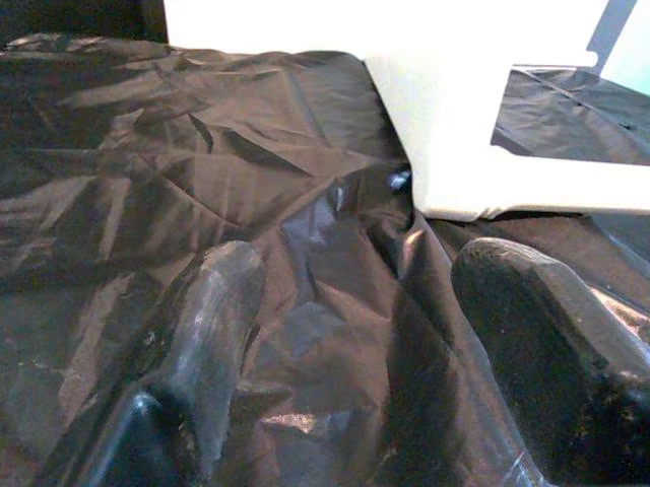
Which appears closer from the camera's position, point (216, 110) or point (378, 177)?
point (378, 177)

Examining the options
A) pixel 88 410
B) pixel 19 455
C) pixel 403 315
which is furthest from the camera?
pixel 403 315

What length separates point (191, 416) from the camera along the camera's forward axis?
61 millimetres

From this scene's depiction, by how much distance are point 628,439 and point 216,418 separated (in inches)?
2.40

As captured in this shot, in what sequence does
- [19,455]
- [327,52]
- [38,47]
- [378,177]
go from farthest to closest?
[327,52]
[38,47]
[378,177]
[19,455]

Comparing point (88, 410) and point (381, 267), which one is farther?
point (381, 267)

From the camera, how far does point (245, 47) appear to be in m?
0.691

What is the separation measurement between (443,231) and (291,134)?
0.182 metres

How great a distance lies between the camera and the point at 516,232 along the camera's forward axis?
0.298 metres

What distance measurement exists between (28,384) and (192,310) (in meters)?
0.140

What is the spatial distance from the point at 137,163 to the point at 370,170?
179 millimetres

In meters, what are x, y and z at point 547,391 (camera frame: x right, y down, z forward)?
(0.035, 0.025, 0.068)

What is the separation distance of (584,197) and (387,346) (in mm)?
213

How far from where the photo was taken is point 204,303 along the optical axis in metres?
0.069

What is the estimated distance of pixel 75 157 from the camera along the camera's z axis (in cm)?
30.9

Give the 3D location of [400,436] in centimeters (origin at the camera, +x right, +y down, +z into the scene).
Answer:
(2.6, 7.4, 15.7)

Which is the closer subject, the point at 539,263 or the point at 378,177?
the point at 539,263

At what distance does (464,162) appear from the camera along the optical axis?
28.9 centimetres

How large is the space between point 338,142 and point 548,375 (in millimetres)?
345

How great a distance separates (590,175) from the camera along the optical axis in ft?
1.011

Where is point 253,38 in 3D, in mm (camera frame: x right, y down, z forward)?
(-129, -337, 687)

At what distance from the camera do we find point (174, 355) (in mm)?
61

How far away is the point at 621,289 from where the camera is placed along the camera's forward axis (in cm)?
25.5
